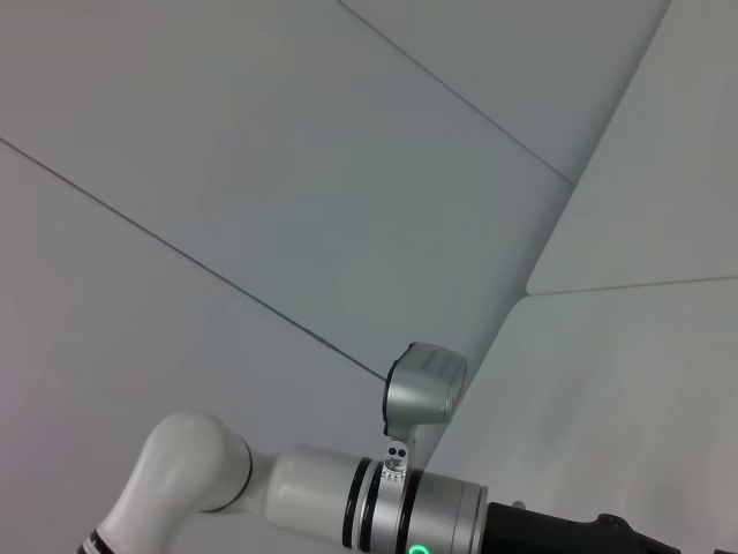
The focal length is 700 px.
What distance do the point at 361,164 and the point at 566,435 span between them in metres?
0.435

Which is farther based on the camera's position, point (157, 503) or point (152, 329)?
point (152, 329)

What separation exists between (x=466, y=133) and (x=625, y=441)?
0.505m

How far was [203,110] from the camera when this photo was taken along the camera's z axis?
0.862m

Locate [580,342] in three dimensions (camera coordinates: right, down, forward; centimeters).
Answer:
(22.4, 6.8, 76.8)

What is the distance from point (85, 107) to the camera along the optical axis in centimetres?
82.4

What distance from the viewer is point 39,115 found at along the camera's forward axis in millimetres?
811

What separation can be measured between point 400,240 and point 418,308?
0.312 ft

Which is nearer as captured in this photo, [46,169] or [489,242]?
[46,169]

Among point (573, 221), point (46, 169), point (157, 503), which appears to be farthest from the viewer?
point (573, 221)

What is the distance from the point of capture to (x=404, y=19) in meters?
0.943

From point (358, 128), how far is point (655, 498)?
1.896ft

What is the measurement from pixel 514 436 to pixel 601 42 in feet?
2.005

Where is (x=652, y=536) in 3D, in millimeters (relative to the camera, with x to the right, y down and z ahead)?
(209, 193, 533)

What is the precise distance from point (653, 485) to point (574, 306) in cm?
29.1

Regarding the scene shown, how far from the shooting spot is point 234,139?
87.2 cm

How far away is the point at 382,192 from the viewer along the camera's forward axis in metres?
0.932

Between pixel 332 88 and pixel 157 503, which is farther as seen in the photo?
pixel 332 88

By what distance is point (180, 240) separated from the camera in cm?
85.0

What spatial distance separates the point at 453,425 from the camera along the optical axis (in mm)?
919

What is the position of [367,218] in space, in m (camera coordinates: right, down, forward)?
(-0.011, -0.081, 0.925)

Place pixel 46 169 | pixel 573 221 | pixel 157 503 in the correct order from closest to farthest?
pixel 157 503
pixel 46 169
pixel 573 221

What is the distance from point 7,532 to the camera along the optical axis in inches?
31.03
